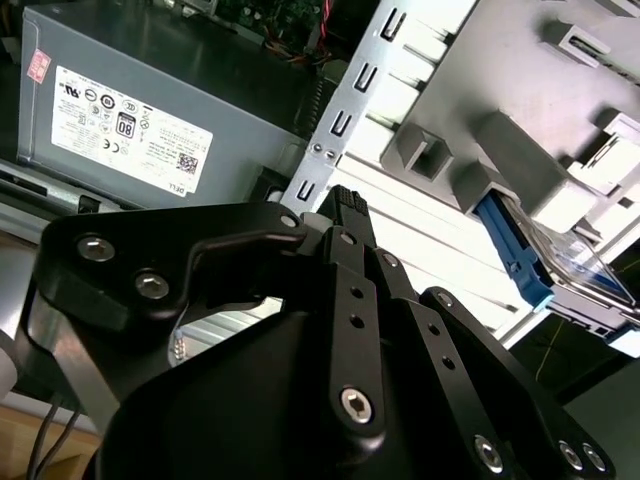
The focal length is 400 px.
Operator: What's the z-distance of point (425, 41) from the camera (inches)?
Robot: It's roughly 12.2 in from the lens.
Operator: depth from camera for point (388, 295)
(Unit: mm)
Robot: Around 109 mm.
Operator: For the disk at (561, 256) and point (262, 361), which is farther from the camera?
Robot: The disk at (561, 256) is further away.
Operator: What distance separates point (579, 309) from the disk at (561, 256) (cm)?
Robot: Close to 4.3 cm.
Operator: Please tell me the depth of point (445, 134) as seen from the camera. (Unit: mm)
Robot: Roughly 346 mm.
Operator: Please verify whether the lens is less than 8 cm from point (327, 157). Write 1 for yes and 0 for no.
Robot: 0
